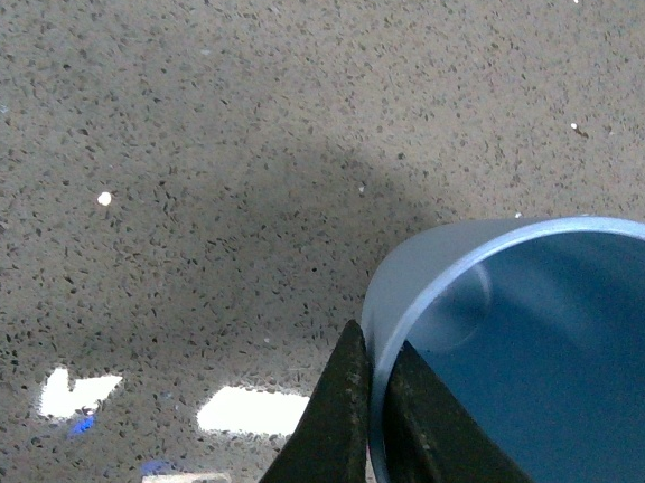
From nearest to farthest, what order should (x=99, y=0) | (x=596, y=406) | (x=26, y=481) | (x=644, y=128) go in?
(x=596, y=406) < (x=26, y=481) < (x=99, y=0) < (x=644, y=128)

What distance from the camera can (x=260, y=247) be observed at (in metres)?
0.178

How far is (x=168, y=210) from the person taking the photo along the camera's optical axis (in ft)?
0.552

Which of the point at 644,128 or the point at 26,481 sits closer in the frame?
the point at 26,481

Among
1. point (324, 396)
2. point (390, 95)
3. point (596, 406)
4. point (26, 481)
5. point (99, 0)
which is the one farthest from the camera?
point (390, 95)

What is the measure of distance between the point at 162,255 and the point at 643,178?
0.257 meters

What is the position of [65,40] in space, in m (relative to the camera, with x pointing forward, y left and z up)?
(0.163, 0.092, 0.072)

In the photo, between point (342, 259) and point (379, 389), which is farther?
point (342, 259)

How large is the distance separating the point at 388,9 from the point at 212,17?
80 millimetres

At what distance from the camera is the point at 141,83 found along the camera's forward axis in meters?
0.170

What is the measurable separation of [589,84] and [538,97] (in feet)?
0.127

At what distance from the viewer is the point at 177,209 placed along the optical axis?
0.555 ft

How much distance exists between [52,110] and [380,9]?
5.63 inches

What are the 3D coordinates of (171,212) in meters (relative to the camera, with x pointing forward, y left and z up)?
(0.168, 0.056, 0.011)

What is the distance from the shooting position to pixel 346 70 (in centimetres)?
19.7

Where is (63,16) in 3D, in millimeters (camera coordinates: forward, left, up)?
(163, 93, 81)

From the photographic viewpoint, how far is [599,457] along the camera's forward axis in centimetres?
10.9

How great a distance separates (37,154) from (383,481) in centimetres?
15.3

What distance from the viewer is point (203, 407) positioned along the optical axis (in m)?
0.165

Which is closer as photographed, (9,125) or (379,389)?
(379,389)

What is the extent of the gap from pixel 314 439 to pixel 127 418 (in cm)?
11.9

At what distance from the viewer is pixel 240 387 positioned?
170 mm

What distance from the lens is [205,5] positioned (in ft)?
0.591
